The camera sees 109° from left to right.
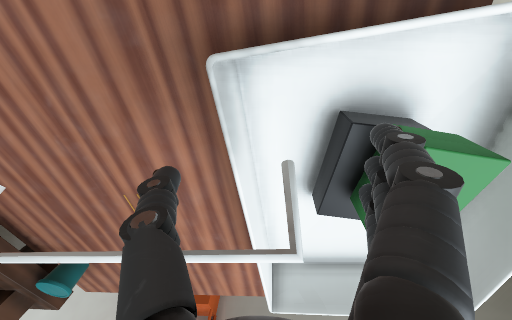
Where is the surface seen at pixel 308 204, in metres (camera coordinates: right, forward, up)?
(0.102, 0.361, -0.086)

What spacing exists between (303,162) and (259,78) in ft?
0.493

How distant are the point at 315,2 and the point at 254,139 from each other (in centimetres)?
18.3

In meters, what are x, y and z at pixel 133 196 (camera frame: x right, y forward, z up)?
(-0.263, 0.399, -0.078)

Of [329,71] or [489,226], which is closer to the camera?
[329,71]

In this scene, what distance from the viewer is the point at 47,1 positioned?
22.9 cm

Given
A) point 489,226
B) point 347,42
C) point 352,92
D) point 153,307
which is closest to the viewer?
point 153,307

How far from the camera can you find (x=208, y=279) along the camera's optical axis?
22.13 inches

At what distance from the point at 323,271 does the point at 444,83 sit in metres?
0.423

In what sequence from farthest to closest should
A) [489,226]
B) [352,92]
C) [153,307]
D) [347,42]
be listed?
[489,226]
[352,92]
[347,42]
[153,307]

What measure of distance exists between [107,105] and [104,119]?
0.093ft

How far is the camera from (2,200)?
444mm

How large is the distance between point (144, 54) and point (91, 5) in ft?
0.239

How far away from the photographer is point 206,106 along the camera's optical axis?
0.282m

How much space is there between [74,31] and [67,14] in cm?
1.8

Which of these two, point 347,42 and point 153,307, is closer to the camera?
point 153,307

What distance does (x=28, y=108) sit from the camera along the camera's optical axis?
12.17 inches

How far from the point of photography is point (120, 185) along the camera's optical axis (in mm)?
385

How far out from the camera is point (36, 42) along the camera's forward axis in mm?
255

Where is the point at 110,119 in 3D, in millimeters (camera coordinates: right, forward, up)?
(-240, 307, 67)

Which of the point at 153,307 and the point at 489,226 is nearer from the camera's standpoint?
the point at 153,307

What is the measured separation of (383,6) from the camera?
0.206 meters

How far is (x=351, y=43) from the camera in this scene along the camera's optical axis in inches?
8.70
